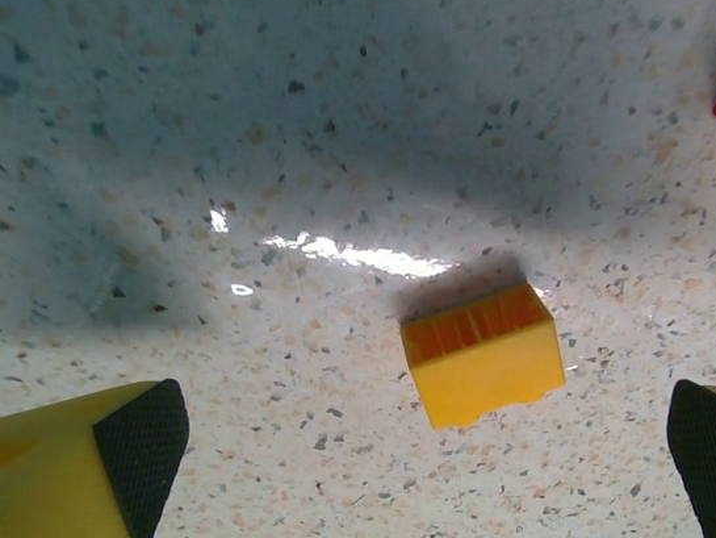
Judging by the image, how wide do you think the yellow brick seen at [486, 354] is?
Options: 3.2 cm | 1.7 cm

3.2 cm

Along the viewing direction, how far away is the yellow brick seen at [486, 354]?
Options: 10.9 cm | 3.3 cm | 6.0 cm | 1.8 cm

10.9 cm

